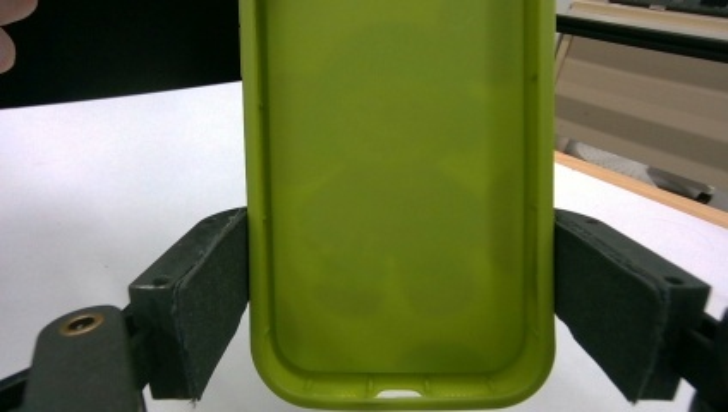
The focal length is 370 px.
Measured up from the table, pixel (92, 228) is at 0 cm.
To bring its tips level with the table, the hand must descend 9 cm.
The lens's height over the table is 15 cm.
